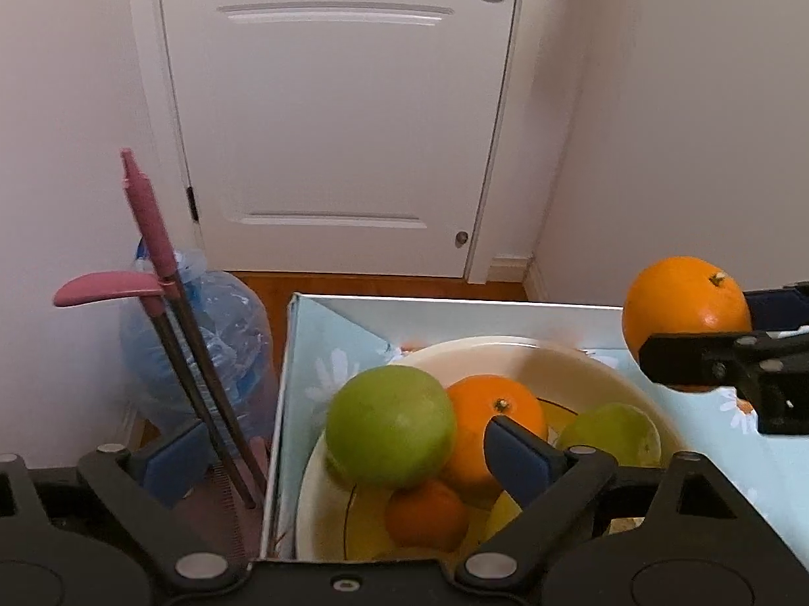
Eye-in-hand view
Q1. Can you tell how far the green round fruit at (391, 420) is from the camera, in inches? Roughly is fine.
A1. 7in.

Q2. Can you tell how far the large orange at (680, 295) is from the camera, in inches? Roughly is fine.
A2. 6in.

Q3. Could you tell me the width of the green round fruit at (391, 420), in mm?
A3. 50mm.

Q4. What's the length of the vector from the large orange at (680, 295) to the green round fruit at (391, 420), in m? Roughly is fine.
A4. 0.12m.

